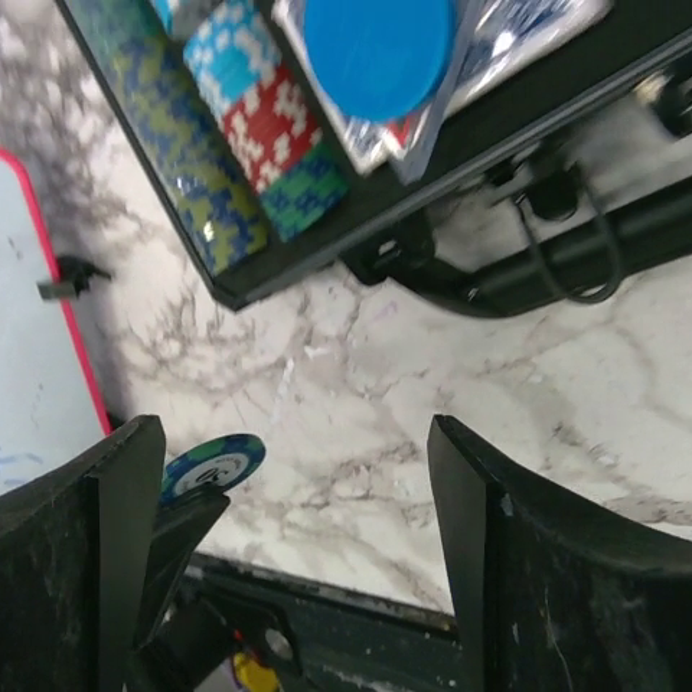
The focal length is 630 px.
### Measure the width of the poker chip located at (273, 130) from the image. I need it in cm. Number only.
3.2

